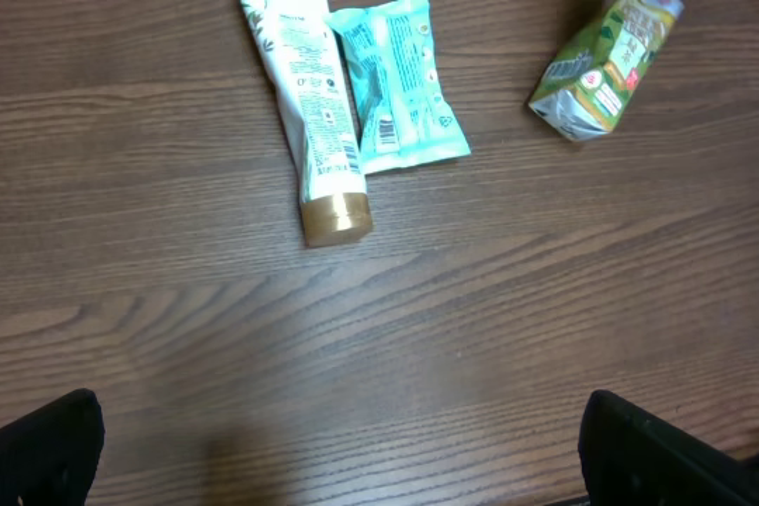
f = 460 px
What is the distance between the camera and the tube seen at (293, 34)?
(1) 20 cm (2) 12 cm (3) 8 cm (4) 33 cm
4
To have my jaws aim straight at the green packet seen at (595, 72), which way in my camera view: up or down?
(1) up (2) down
1
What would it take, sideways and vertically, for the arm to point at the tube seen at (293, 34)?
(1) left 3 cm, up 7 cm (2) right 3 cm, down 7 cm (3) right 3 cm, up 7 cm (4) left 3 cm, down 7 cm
1
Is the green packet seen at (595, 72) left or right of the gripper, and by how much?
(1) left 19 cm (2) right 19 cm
2
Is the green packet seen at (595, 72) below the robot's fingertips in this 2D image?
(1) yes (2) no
2
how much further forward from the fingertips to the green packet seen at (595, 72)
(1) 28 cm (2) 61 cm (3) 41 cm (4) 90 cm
1
